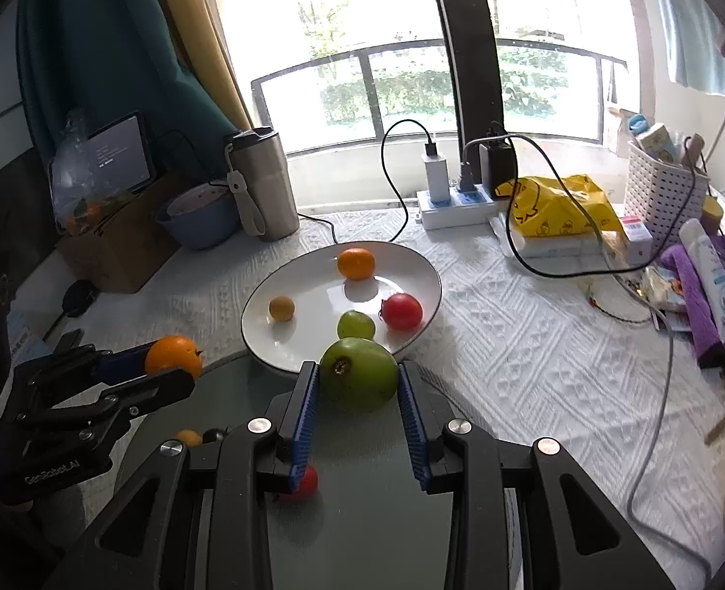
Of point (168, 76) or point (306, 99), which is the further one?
point (306, 99)

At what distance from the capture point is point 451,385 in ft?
0.66

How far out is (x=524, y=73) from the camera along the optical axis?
47.31 inches

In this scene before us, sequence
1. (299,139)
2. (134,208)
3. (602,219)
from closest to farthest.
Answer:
(602,219), (134,208), (299,139)

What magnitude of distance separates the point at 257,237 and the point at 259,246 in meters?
0.03

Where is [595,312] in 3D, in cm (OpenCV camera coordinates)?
(21.1, 1.6, 21.1)

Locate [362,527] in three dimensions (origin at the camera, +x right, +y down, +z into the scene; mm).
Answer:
(1, 135, 136)

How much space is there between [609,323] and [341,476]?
24.8cm

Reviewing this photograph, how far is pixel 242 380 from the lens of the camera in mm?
240

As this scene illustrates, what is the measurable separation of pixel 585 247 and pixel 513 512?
0.27 metres

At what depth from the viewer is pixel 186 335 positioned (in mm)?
302

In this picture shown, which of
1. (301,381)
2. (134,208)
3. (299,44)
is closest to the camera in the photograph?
(301,381)

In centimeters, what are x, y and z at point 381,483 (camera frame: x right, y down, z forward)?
(1.2, 11.5, 15.7)

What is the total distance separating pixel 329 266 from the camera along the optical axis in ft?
1.06

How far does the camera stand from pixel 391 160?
1691mm

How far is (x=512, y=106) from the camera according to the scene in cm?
138.1

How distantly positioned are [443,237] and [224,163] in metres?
0.35

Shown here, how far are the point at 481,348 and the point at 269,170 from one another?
0.34 metres

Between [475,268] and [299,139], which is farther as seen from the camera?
[299,139]

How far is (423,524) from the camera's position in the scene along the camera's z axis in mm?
131

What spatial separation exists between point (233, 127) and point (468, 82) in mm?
357

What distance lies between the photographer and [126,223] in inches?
14.29

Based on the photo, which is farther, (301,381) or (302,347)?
(302,347)
